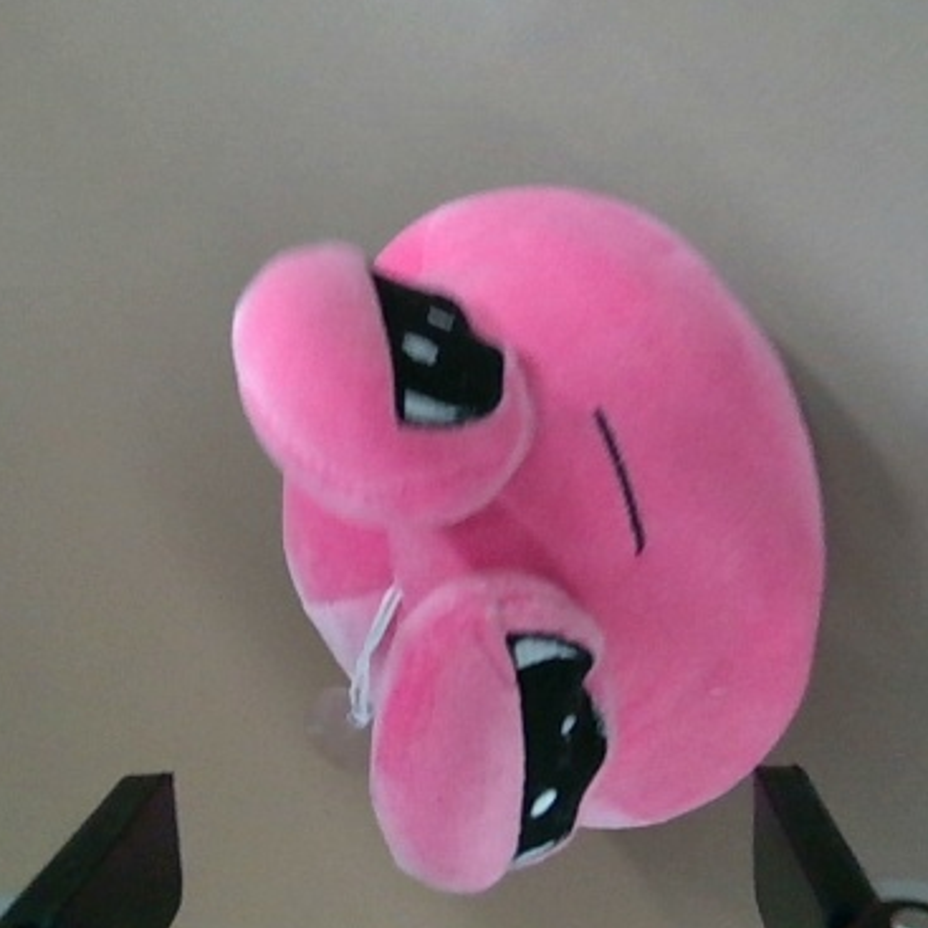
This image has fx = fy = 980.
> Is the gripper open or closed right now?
The gripper is open, with its two fingers spread apart.
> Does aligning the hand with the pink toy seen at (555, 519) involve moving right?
Yes
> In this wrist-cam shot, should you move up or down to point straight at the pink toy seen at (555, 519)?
Up
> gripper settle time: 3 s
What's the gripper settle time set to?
The gripper settle time is 3 s.
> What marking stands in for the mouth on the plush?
a thin dark straight line
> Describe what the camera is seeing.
A pink plush toy with two bulging, half-lidded eyes lies on a plain greyish-tan surface, with dark gripper fingers at the bottom corners.
